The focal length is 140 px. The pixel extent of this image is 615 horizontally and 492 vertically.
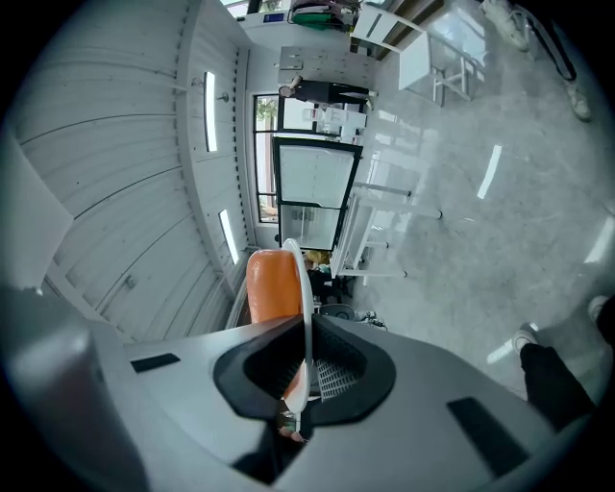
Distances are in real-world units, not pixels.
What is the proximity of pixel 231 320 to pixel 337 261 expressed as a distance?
284.6cm

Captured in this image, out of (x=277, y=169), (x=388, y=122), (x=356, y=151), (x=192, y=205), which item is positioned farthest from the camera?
(x=192, y=205)

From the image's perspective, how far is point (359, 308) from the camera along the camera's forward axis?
2.442m

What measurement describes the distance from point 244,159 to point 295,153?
3406 mm

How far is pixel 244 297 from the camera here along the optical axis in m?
3.534

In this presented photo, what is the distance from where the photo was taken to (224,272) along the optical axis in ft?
9.150

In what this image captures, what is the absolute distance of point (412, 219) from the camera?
49.90 inches

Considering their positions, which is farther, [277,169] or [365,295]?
[365,295]

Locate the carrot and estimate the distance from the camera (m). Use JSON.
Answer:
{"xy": [271, 283], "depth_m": 0.114}

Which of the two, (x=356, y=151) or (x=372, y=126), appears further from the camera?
(x=372, y=126)

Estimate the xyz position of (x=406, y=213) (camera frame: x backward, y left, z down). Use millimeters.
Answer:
(-1348, -1034, -331)

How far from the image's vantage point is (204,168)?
2.058 m

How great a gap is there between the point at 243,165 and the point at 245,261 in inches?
112.46

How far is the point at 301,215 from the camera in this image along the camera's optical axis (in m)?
1.260

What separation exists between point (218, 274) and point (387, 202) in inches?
128.71

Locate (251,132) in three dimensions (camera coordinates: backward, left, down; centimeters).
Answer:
(-294.7, 144.7, -282.9)

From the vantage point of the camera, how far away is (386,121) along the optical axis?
155.1 centimetres

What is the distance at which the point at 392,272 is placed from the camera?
4.384ft
